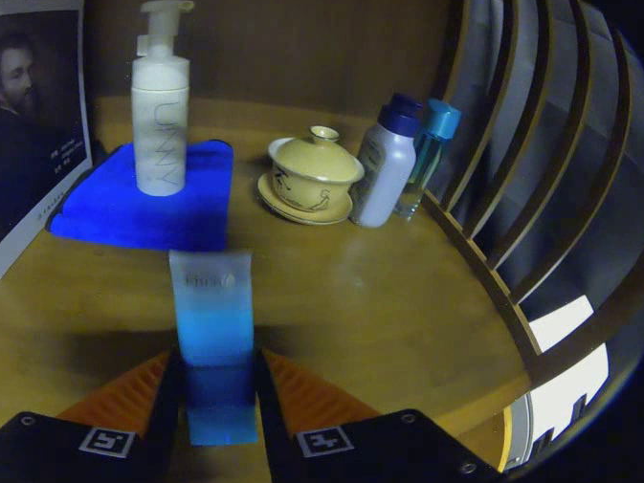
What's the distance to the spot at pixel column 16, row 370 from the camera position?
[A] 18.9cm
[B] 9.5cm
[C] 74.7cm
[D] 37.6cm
[B]
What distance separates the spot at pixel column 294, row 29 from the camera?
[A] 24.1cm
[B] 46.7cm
[A]
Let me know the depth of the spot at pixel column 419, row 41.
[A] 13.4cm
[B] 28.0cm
[B]
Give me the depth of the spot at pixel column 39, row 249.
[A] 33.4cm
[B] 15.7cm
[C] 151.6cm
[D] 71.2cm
[B]
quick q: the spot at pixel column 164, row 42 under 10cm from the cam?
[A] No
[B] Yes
[A]
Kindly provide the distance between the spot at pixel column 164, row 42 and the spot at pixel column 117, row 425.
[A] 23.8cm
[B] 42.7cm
[A]
